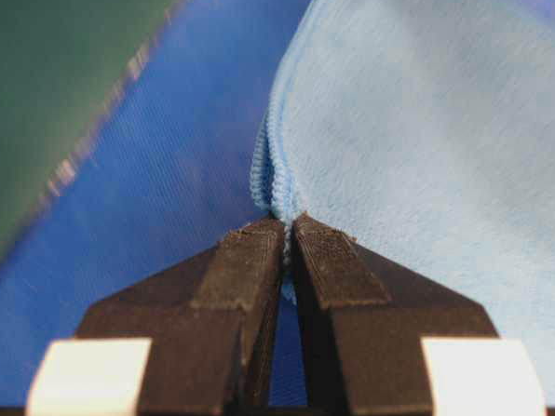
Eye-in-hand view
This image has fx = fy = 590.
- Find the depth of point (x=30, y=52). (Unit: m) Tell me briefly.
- In camera coordinates, point (x=30, y=52) has a depth of 0.274 metres.
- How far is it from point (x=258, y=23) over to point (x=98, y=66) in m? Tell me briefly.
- From point (x=258, y=23) to point (x=98, y=66) it is 0.075 metres.
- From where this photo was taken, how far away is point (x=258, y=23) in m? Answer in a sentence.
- The distance from the camera to point (x=258, y=23) comes out to 0.270 metres.
